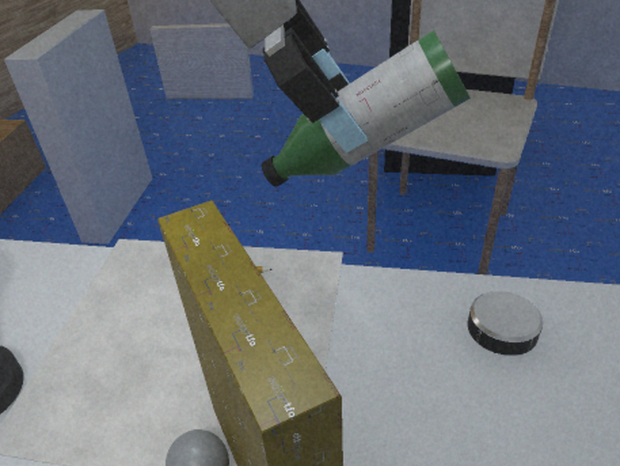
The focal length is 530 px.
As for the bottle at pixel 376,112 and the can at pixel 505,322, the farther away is the can.
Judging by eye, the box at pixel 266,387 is thirty-one centimetres from the camera.
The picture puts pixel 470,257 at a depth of one hundred eighty-seven centimetres.
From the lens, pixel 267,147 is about two hundred fifty-four centimetres away.
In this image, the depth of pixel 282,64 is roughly forty-one centimetres.
